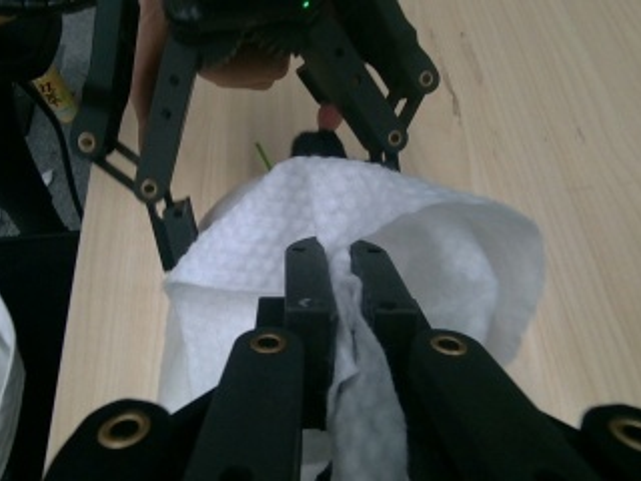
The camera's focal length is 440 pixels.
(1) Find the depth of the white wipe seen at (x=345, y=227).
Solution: I'd say 11.1 cm.
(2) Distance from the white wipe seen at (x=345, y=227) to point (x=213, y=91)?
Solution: About 25.8 cm.
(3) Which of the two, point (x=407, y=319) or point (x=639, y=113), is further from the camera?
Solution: Point (x=639, y=113) is further.
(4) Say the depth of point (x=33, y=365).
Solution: Looks like 32.9 cm.
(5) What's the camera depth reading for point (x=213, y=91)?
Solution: It's about 32.7 cm away.
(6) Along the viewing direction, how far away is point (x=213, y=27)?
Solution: I'd say 12.8 cm.
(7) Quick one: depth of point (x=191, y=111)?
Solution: Close to 31.7 cm.
